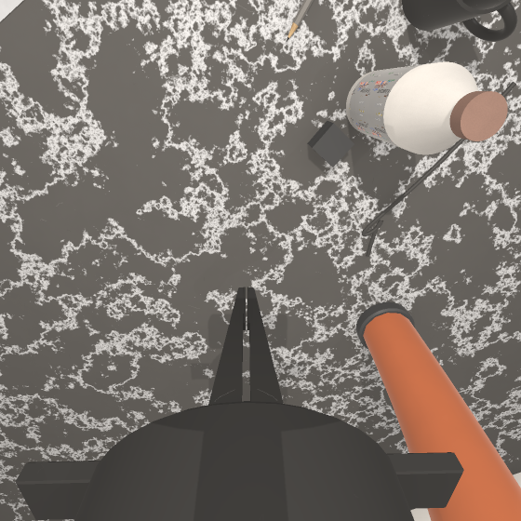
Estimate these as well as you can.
Is the tool tip left of the block? (yes/no) Yes.
How far forward, along the gripper's axis, is the bottle from the tips of the jaws? 105 mm.
After a 580 mm push forward along its pointing axis, is the end effector still shy of the spot at [260, 32]? (yes/no) No.
Along the line the hand is pointing, how far ahead of the fingertips does the block lie? 239 mm.
